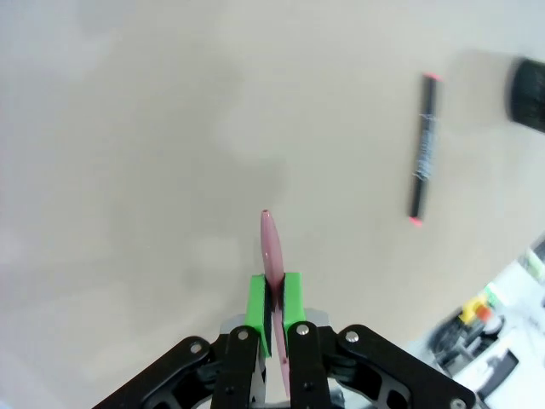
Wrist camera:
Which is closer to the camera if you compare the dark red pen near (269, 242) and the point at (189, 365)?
The point at (189, 365) is the nearer one.

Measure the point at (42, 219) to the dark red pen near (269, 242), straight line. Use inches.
Looks like 5.7 in.

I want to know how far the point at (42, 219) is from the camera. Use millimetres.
About 157 mm.

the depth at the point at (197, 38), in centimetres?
Close to 14.1 cm.

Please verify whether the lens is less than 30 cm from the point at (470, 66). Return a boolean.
true

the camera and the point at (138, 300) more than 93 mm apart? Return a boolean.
true

